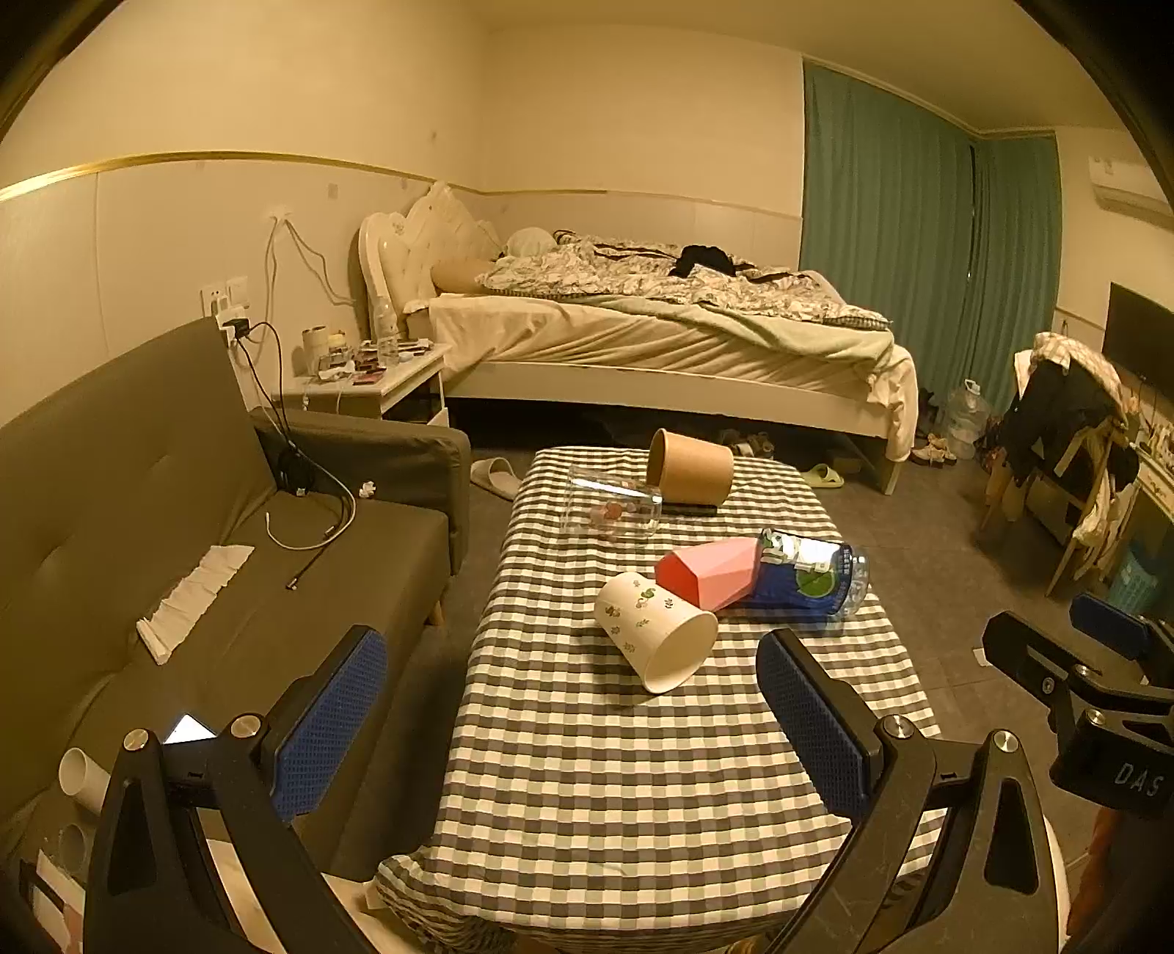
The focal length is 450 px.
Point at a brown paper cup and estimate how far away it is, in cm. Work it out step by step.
Pixel: (690, 467)
Edge pixels: (680, 502), (698, 439)
Size in the image = sqrt((698 - 680)^2 + (502 - 439)^2) = 66 px
True size ≈ 7.5 cm
Depth = focal length * true size / size in the image = 450 * 7.5 / 66 = 51.1 cm
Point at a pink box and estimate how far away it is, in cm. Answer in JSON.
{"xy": [709, 573], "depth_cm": 35.2}
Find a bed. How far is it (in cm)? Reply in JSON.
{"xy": [661, 338], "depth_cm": 142.1}
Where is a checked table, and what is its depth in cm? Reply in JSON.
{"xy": [624, 793], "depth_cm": 24.8}
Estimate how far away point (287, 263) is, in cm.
99.3
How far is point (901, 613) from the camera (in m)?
1.021
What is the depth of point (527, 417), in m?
1.895
